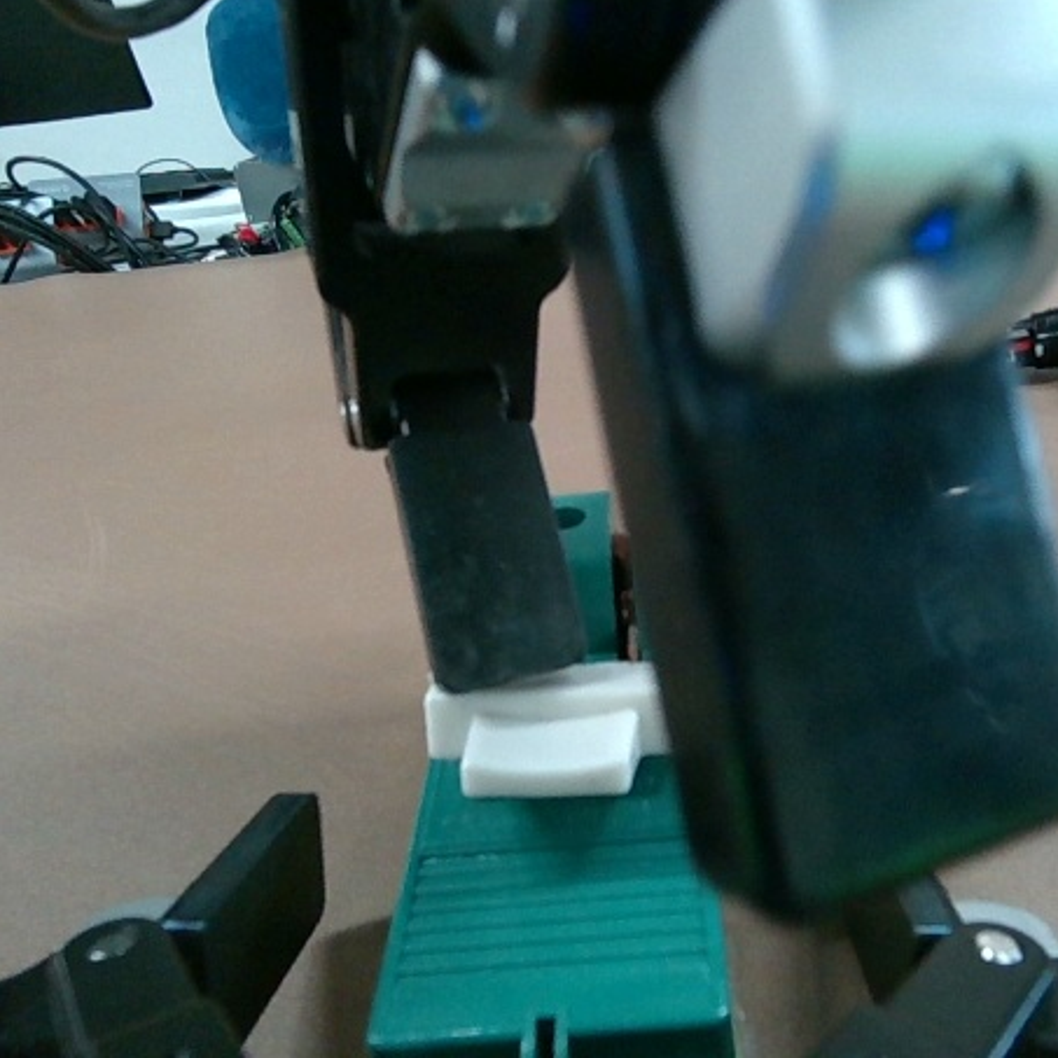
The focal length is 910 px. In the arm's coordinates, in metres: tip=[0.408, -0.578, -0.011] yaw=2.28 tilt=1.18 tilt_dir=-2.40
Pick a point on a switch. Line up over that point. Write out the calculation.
Switch: pixel (561, 942)
Spot straight below the gripper: (583, 849)
Error right in the image ≈ 0.002 m
Error up in the image ≈ -0.042 m
Image right, in the arm's axes = (cos(yaw), sin(yaw)) = (cos(2.28), sin(2.28)) = (-0.651, 0.759)
Image up, in the arm's axes = (-sin(yaw), cos(yaw)) = (-0.759, -0.651)
Move = error right × image right + error up × image up = 0.002 × (-0.651, 0.759) + (-0.042) × (-0.759, -0.651) = (0.031, 0.029) m
Goal = tip + move = (0.408, -0.578) + (0.031, 0.029) = (0.439, -0.549) m
Distance to move = √(0.031² + 0.029²) = 0.042 m
Already lined up (within 0.02 m)? 0.042 ≥ 0.02, so no
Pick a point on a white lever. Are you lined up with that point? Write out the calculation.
White lever: pixel (552, 750)
Spot straight below the gripper: (583, 849)
Error right in the image ≈ 0.001 m
Error up in the image ≈ -0.019 m (as if seen from straight overhead; perspective puts the point's pixel above the landing spot)
Image right, in the arm's axes = (cos(yaw), sin(yaw)) = (cos(2.28), sin(2.28)) = (-0.651, 0.759)
Image up, in the arm's axes = (-sin(yaw), cos(yaw)) = (-0.759, -0.651)
Move = error right × image right + error up × image up = 0.001 × (-0.651, 0.759) + (-0.019) × (-0.759, -0.651) = (0.014, 0.013) m
Goal = tip + move = (0.408, -0.578) + (0.014, 0.013) = (0.422, -0.565) m
Distance to move = √(0.014² + 0.013²) = 0.019 m
Lined up (within 0.02 m)? 0.019 < 0.02, so yes
